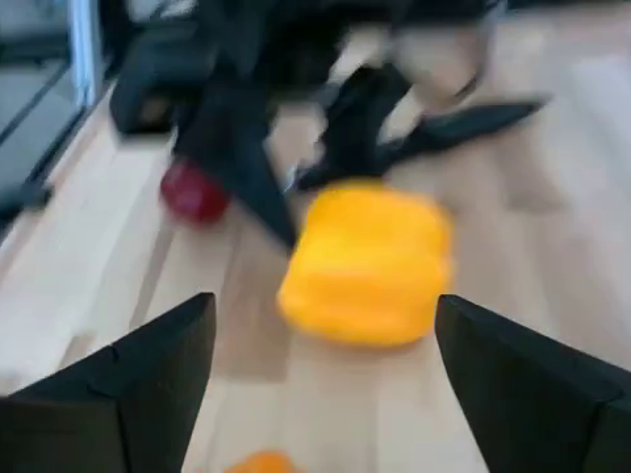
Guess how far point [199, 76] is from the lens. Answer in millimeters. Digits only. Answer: 175
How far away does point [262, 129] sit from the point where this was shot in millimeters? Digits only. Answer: 199
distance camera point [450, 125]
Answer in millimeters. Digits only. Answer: 322
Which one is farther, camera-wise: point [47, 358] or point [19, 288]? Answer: point [19, 288]
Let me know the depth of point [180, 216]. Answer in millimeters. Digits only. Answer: 282
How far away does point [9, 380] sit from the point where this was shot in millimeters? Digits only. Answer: 232
